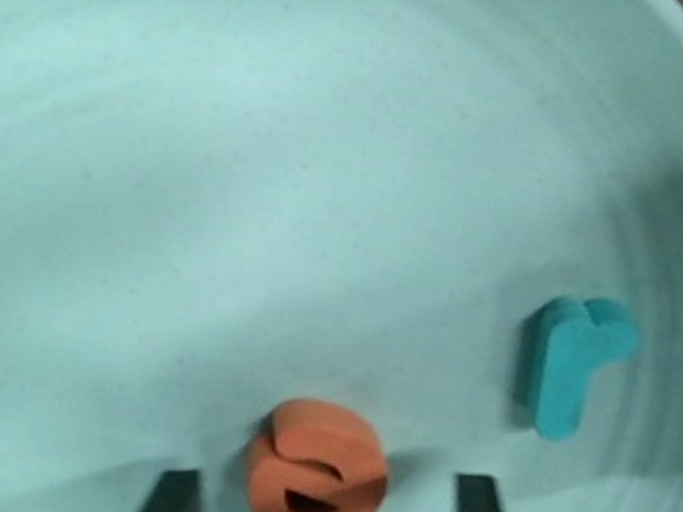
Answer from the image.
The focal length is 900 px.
Query: For this image, is the camera closer to pixel 402,8 or not, when compared with pixel 245,437?
Result: yes
Query: At what distance from the camera does pixel 441,26 appear? (in cm) Reply in plain English.
Result: 13.5 cm, roughly.
Query: Please give distance of pixel 116,296 from pixel 441,26. (in cm) Reply in plain English.
Result: Roughly 7.0 cm in a straight line.
Query: Estimate the camera's range to pixel 116,296. (in cm) Reply in plain English.
Result: Looks like 15.3 cm.
Query: Would you say pixel 571,365 lies more than 10 cm from where the camera is?
Result: yes
Query: Say how far pixel 245,437 is from pixel 571,365. (in cm) Reply in plain English.
Result: The distance is about 6.0 cm.
Query: How far does pixel 338,107 lie from the point of view of this shot? (in cm) Reply in plain English.
Result: That's 14.2 cm.
